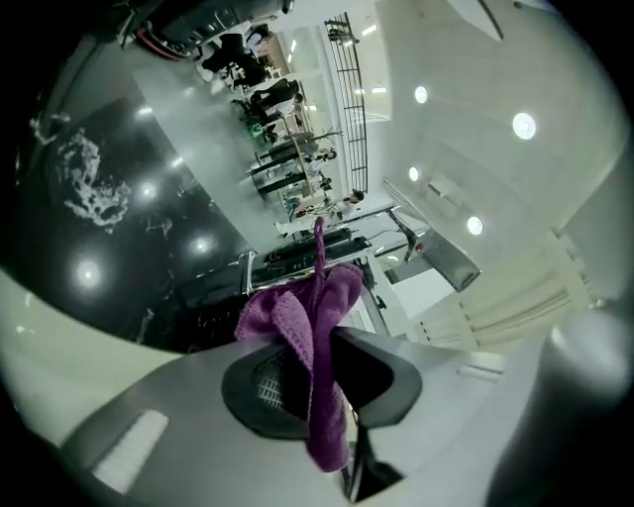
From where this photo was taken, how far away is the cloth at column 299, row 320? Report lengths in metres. 0.09
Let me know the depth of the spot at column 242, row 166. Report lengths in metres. 1.68
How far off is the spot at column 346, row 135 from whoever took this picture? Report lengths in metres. 4.29
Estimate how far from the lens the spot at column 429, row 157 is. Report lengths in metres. 3.83
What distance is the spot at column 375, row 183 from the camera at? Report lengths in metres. 6.15
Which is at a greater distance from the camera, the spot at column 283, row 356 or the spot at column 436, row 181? spot at column 436, row 181
